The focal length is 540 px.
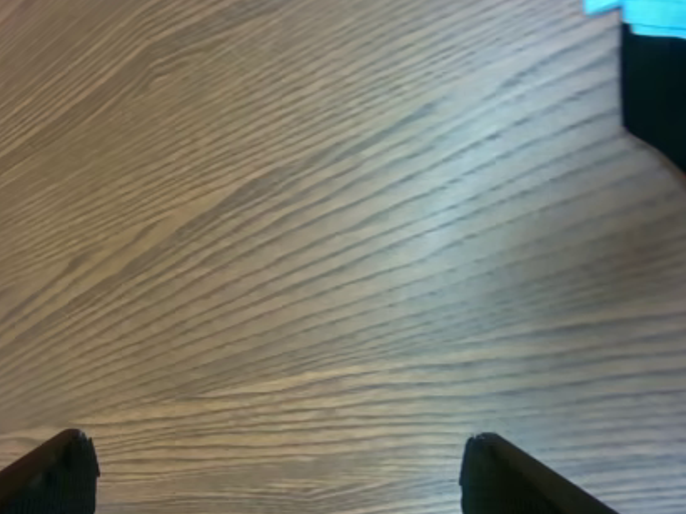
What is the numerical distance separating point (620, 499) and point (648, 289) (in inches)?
4.13

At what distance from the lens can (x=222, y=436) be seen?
35.8cm

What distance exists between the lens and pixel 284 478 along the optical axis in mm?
347

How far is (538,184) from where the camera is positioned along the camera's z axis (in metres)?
0.264

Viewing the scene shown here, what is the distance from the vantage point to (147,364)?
37.2cm

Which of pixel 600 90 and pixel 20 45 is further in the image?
pixel 20 45

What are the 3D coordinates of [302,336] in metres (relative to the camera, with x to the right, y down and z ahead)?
(-0.025, 0.047, 0.323)

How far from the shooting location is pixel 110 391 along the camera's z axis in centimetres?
39.0

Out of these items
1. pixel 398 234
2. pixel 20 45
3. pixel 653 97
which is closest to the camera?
pixel 653 97

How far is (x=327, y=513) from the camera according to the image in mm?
339

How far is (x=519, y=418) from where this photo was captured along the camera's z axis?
0.286 metres

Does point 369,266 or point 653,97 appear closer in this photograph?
point 653,97

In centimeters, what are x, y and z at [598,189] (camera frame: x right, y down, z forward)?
(11.2, -3.0, 25.6)

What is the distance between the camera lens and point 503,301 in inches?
10.98

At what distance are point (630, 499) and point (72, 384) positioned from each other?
1.226 feet

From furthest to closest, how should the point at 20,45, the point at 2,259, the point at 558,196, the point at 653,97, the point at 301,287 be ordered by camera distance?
the point at 2,259 → the point at 20,45 → the point at 301,287 → the point at 558,196 → the point at 653,97

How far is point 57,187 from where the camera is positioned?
374 millimetres

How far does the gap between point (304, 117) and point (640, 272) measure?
7.04 inches

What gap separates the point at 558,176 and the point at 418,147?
0.066 meters

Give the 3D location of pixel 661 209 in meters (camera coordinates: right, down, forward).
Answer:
(0.135, -0.020, 0.249)

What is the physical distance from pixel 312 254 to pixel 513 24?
0.494ft

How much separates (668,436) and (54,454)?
0.273 m

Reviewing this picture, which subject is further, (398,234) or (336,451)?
(336,451)
